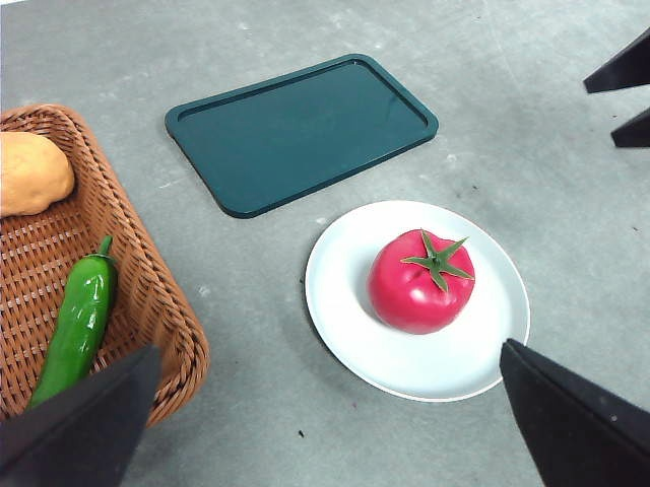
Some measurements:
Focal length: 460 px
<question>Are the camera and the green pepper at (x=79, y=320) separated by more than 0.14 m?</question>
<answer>yes</answer>
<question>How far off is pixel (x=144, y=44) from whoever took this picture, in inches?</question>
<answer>approximately 21.8 in</answer>
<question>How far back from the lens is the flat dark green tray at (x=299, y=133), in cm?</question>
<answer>approximately 49.2 cm</answer>
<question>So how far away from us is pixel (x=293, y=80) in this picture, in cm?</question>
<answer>approximately 54.2 cm</answer>
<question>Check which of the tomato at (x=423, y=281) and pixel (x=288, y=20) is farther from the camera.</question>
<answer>pixel (x=288, y=20)</answer>
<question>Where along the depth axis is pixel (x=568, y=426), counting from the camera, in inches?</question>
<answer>approximately 3.6 in</answer>
